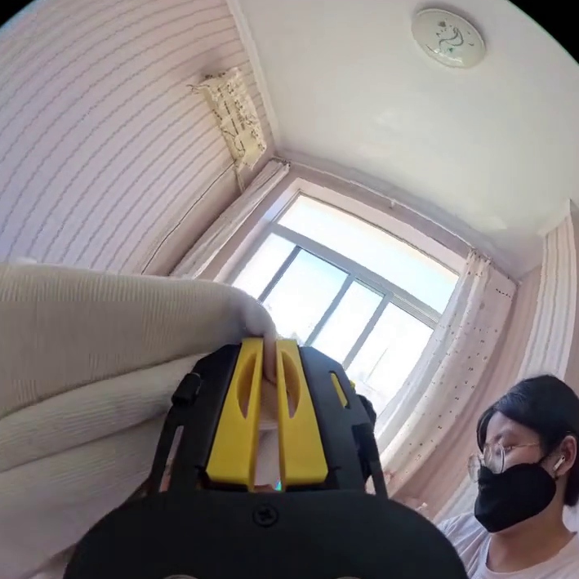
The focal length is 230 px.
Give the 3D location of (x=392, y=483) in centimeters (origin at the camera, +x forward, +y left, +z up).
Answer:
(120.0, -80.8, -137.8)

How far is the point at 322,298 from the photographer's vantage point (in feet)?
7.323

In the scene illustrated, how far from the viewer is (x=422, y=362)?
62.75 inches

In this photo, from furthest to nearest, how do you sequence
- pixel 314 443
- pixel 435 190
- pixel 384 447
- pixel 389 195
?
pixel 389 195 → pixel 435 190 → pixel 384 447 → pixel 314 443

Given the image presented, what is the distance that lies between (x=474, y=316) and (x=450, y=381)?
0.594 m

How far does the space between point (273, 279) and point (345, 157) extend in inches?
58.38

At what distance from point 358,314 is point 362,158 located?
1531 millimetres

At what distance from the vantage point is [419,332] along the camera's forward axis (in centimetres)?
195.7

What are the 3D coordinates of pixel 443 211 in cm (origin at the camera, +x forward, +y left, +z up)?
(189.7, -146.2, 80.8)

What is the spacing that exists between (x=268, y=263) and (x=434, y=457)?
2.372 meters

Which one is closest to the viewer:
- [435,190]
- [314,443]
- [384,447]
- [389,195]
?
[314,443]

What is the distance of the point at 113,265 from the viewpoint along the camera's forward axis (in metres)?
1.580

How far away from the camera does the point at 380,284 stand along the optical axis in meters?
2.180

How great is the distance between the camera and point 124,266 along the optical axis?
5.539ft

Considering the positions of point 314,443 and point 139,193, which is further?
point 139,193

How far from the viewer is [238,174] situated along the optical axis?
7.525 ft

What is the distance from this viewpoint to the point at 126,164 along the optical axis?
50.98 inches

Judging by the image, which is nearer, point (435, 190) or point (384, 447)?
point (384, 447)

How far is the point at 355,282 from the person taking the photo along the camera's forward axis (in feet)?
7.379

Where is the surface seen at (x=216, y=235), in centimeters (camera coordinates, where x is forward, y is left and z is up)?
(214.3, 69.5, 53.5)

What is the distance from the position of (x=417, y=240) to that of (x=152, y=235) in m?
2.535

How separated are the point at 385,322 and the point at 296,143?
2121 millimetres

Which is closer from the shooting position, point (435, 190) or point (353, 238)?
point (435, 190)
